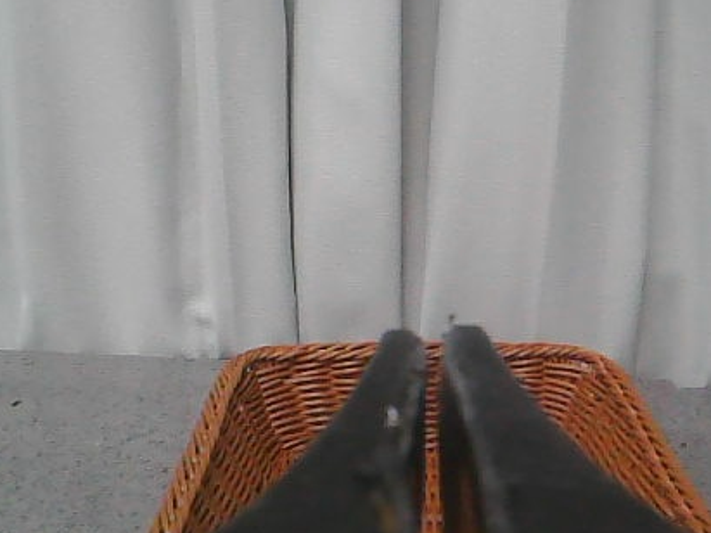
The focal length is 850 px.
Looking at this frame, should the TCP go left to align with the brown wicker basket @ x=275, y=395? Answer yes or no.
Yes
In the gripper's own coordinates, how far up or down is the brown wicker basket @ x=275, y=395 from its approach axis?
233 millimeters down
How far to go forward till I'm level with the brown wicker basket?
353 millimeters
